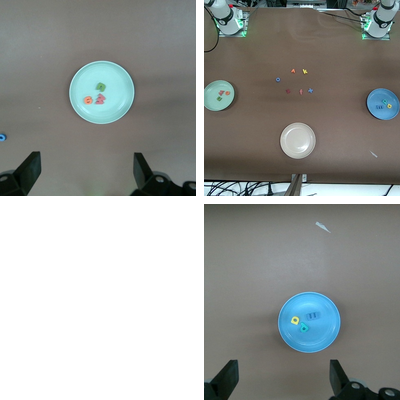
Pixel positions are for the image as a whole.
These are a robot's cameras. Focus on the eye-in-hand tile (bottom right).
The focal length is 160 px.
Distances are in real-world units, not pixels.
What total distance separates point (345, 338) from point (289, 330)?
0.19 metres

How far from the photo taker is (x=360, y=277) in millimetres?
517

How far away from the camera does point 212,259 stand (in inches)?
19.42

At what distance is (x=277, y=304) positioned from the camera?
516 mm

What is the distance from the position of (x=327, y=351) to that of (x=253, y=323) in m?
0.27

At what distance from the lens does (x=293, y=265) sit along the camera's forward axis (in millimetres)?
506

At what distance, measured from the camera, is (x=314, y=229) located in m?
0.50

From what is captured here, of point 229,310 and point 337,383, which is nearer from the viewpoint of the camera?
point 337,383

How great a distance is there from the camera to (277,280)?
50.9 centimetres

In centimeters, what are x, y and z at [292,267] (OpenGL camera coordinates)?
(-3.1, 11.0, -50.6)

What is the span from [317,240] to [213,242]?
330 millimetres

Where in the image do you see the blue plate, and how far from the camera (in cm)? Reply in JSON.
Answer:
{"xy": [329, 330], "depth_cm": 52.0}

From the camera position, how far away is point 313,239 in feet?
1.64

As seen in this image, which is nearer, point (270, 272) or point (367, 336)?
point (270, 272)

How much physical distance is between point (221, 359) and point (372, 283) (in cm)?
56.9

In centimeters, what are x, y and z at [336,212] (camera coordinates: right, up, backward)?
(10.6, 27.7, -49.4)

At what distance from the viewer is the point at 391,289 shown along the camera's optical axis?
0.53 m
